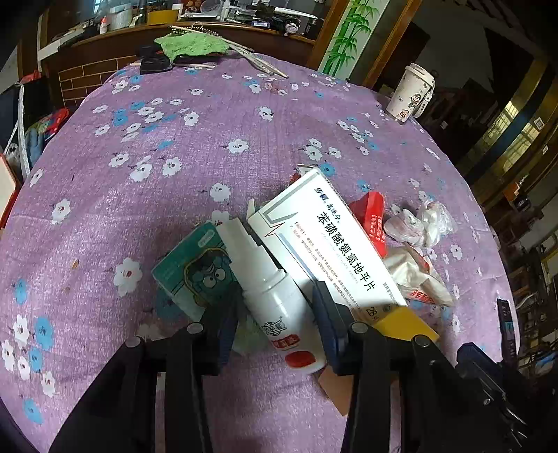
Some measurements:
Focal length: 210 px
Comparing the paper cup at (415, 82) and the white spray bottle, the more distant object is the paper cup.
Seen from the camera, the white box at (307, 227) lies at a depth of 113 mm.
Measured across, the white spray bottle comes to 27 mm.
